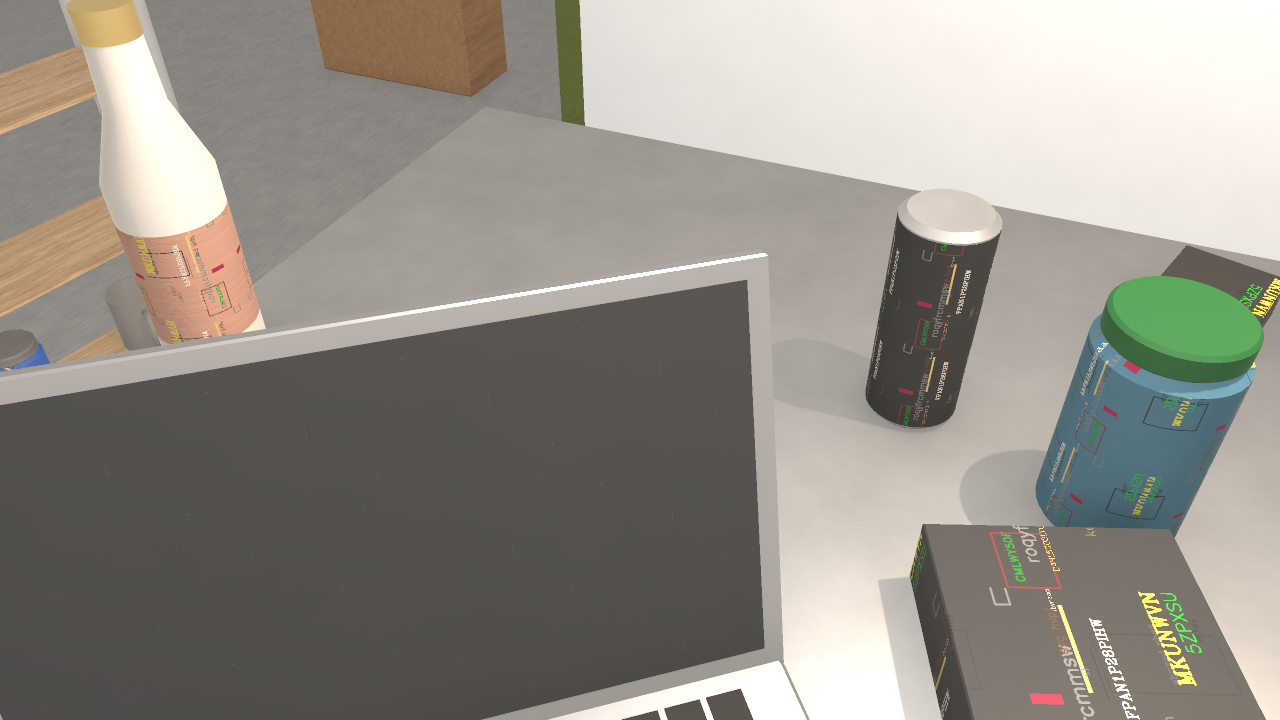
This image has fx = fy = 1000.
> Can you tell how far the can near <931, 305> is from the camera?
524 millimeters
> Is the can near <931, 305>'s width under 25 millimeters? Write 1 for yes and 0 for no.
0
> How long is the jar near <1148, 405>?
124 millimeters
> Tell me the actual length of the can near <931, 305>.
138 millimeters
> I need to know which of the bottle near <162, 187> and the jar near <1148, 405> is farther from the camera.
the bottle
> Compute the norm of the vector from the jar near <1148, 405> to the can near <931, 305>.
119 millimeters
